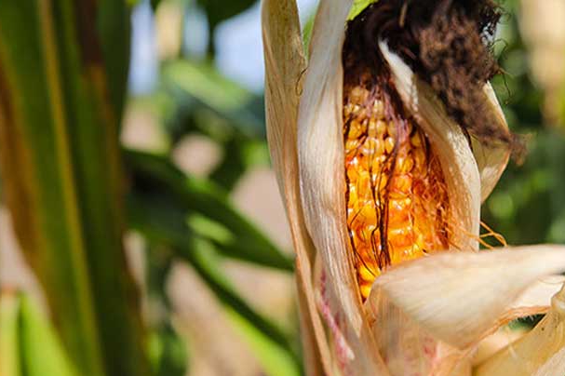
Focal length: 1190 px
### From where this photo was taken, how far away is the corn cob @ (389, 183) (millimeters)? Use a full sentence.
Along the camera's viewing axis, the corn cob @ (389, 183) is 528 mm out.

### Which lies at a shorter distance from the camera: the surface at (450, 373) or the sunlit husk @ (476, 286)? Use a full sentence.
Of the surface at (450, 373) and the sunlit husk @ (476, 286), the camera is closer to the sunlit husk @ (476, 286).

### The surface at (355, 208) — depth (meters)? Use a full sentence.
The surface at (355, 208) has a depth from the camera of 0.528 m.

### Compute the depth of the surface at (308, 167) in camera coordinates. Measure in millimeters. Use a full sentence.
Along the camera's viewing axis, the surface at (308, 167) is 504 mm out.

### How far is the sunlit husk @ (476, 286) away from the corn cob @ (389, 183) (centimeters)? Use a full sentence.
As the crow flies, the sunlit husk @ (476, 286) to the corn cob @ (389, 183) is 9.5 cm.

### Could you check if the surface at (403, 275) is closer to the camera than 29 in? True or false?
true

